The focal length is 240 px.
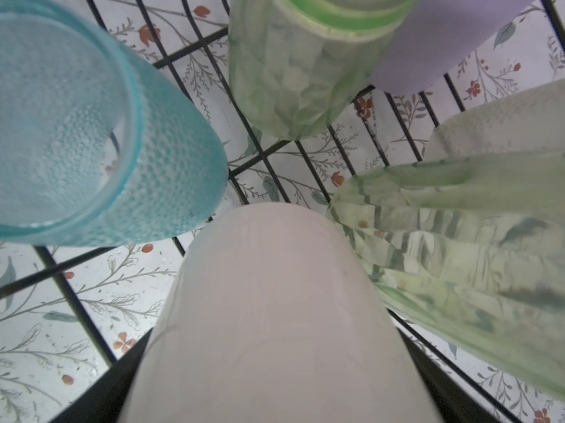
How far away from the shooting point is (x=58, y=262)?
0.160 metres

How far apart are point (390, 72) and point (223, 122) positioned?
0.387ft

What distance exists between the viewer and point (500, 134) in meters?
0.130

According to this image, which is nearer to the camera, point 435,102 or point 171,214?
point 171,214

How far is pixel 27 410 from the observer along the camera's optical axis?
0.519 feet

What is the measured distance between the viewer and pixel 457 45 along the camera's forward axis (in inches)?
4.97

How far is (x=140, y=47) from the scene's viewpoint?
0.545 ft

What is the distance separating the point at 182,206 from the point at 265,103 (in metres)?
0.066

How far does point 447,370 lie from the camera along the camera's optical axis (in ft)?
0.701

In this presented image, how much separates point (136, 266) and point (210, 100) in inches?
4.99

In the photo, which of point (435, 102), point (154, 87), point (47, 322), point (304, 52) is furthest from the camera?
point (435, 102)

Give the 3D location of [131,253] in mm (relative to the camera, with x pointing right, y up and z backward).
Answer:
(-109, -28, -168)

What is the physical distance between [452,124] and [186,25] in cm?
20.2

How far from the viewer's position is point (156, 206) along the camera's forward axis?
74mm

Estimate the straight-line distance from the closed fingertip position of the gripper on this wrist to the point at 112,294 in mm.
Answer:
137

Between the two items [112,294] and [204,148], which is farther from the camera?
[112,294]

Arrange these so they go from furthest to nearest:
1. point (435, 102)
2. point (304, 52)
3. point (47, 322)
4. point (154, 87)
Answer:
point (435, 102) > point (47, 322) > point (304, 52) > point (154, 87)

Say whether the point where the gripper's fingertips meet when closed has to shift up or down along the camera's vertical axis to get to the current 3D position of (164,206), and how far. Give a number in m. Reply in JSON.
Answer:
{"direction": "up", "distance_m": 0.050}

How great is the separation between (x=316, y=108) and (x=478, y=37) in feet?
0.300

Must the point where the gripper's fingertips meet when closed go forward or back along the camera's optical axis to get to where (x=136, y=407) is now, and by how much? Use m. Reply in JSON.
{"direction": "back", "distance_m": 0.045}

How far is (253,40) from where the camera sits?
93 millimetres

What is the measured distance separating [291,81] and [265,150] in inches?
3.36

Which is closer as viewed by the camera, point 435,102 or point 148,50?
point 148,50

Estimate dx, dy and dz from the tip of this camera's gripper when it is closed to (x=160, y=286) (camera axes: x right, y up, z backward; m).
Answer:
(-0.086, -0.003, -0.076)

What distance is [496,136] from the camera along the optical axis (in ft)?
0.431

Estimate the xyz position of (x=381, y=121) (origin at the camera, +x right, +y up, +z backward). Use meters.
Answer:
(0.083, 0.071, -0.199)

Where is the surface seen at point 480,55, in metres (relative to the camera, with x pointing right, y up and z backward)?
(0.179, 0.132, -0.216)
